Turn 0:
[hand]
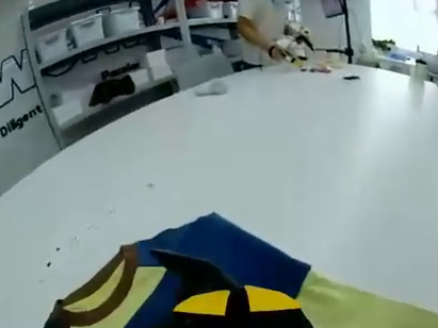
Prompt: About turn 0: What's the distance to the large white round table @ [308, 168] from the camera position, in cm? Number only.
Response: 35

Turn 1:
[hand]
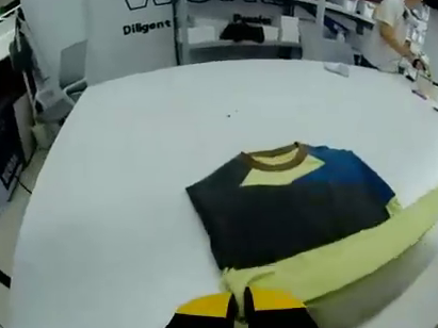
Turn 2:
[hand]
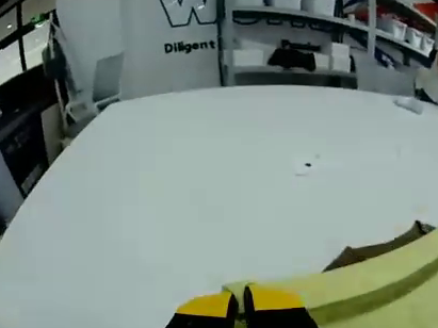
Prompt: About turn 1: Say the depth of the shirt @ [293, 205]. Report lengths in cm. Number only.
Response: 31

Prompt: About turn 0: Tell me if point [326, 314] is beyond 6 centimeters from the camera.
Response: Yes

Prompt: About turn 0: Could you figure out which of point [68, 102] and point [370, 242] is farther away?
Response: point [68, 102]

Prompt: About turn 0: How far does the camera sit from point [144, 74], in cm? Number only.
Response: 201

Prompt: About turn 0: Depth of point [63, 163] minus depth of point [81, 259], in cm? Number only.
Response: 34

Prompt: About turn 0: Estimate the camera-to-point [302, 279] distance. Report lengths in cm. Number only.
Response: 18

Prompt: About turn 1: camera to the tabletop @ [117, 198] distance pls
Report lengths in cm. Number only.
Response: 34

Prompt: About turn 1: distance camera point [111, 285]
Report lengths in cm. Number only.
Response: 23

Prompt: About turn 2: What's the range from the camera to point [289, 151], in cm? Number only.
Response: 36

